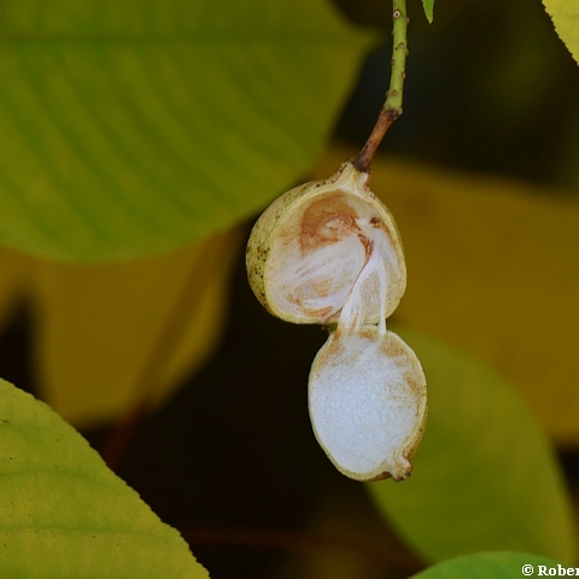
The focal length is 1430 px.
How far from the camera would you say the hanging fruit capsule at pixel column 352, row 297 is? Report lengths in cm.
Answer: 24.6
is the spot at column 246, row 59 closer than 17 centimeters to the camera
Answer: no
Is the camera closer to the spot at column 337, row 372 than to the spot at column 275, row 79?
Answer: yes
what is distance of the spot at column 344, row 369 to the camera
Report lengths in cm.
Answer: 23.9
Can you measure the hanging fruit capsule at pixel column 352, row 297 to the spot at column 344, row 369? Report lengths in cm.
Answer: 1.4
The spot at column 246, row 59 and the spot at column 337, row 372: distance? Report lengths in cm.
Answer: 9.4
